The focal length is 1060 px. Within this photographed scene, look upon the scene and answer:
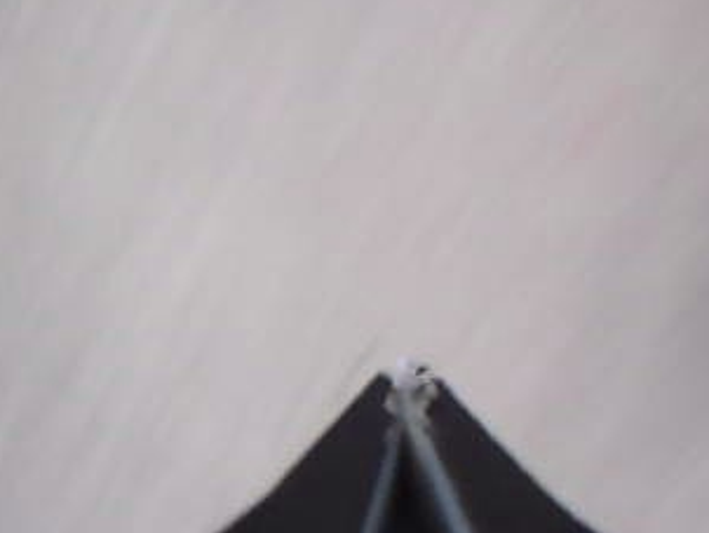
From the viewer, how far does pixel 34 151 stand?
416 millimetres

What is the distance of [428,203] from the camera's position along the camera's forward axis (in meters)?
0.41

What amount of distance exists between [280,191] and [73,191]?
0.08 m

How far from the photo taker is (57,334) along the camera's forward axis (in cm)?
40.5

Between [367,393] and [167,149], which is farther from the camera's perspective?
[167,149]

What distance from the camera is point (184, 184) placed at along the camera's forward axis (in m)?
0.41

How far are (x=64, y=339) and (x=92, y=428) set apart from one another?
0.04 meters

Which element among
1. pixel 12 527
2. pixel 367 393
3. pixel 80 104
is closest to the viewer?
pixel 367 393

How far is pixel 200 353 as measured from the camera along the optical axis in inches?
15.85

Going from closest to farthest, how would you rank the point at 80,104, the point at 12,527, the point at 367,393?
the point at 367,393, the point at 12,527, the point at 80,104

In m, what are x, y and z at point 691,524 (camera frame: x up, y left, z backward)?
(-0.094, -0.123, -0.388)

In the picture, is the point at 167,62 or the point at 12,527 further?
the point at 167,62

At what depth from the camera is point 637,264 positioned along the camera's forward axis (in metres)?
0.40

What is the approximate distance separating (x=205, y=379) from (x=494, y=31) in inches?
6.99

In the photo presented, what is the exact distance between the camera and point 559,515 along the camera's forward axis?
9.6cm

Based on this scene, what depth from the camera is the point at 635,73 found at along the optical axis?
0.42m

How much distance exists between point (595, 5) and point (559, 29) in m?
0.02

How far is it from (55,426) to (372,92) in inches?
6.81

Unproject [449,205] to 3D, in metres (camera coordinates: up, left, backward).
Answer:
(0.024, -0.037, -0.410)

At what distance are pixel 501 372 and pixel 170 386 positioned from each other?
12.3 centimetres

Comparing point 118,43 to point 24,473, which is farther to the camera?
point 118,43

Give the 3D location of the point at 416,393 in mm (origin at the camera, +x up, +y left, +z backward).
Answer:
(-15, -7, -123)

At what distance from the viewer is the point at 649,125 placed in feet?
1.36
